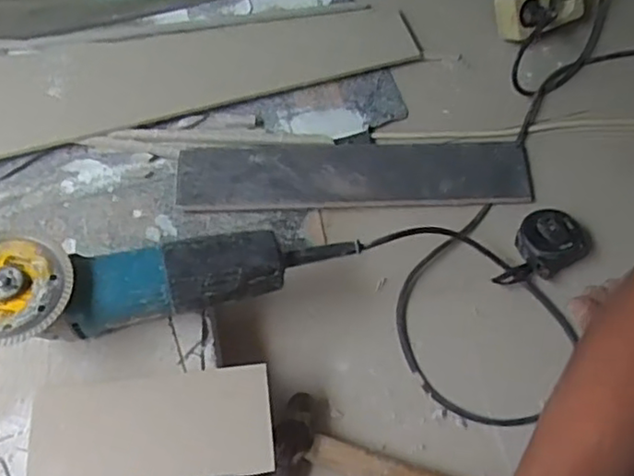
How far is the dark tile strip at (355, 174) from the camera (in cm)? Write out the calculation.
Endpoints: (176, 179), (530, 172)
Physical span ≈ 39.3 cm
Span in the image = √((530 − 176)² + (179 − 172)²) = 354 px
Focal length ≈ 650 px
Distance = focal length × physical span / span in the image = 650 × 39.3 / 354 = 72.2 cm
